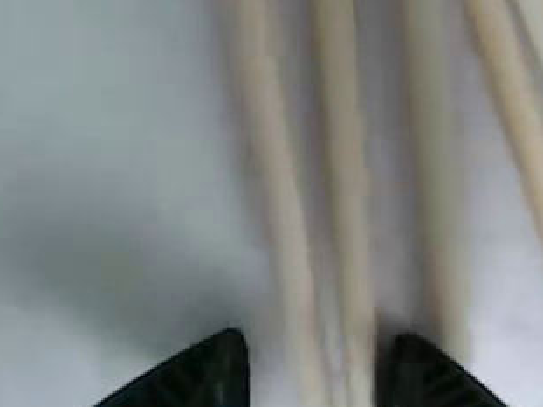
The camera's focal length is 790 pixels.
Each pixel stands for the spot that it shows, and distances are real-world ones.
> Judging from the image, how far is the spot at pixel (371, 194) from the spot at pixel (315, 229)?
1 cm
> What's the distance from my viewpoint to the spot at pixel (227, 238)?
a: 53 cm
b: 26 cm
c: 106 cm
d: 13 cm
d
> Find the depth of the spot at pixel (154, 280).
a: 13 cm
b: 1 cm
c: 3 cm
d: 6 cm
a
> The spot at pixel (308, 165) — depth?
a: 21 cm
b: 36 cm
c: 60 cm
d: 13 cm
d
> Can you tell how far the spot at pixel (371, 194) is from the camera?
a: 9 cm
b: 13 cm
b
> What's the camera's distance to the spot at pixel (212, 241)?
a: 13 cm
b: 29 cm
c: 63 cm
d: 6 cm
a
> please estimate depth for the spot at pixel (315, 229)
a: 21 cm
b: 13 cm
b
